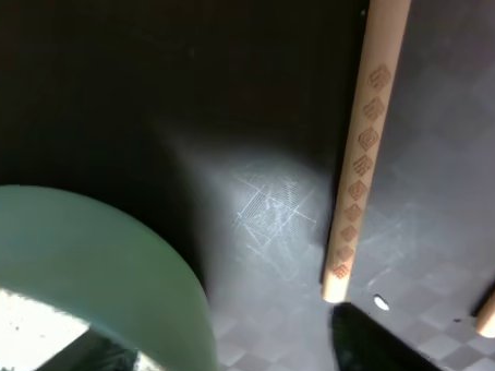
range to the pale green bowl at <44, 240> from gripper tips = 51 mm
